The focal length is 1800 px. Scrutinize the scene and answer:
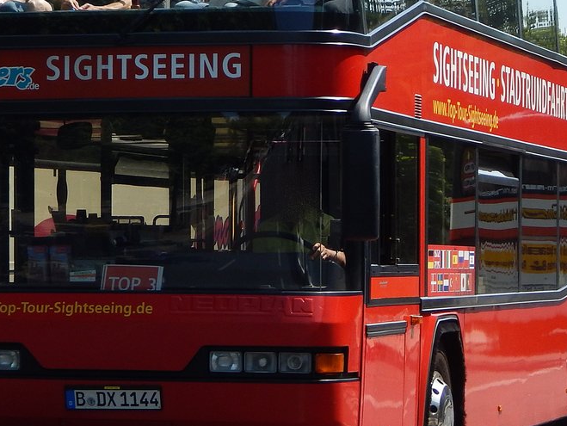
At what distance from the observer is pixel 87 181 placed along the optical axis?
8.93 metres

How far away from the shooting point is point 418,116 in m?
10.2

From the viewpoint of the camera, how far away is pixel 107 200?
29.2ft

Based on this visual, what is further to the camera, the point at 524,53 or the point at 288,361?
the point at 524,53

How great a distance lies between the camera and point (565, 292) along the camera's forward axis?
1367 cm

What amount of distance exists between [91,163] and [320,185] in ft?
3.78

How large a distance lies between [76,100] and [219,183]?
0.86 meters

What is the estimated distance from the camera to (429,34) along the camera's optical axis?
414 inches

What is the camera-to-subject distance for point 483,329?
1149 centimetres

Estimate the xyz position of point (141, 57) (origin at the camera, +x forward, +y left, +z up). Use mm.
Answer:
(8931, 706, 775)

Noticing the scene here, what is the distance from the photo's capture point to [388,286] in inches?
373

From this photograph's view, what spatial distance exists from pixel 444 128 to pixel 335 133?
193 centimetres

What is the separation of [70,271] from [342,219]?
140 centimetres

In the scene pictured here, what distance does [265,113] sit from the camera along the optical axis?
8816 mm

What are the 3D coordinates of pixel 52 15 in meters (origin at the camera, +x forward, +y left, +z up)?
(9.10, 1.17, 1.00)

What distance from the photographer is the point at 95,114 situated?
8993mm

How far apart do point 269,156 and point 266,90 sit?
321mm

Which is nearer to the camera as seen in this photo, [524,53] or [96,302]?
[96,302]

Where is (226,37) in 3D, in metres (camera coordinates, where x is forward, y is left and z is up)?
(8.85, 0.28, 0.86)

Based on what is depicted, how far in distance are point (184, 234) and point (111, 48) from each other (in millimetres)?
1009

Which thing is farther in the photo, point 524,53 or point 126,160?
point 524,53
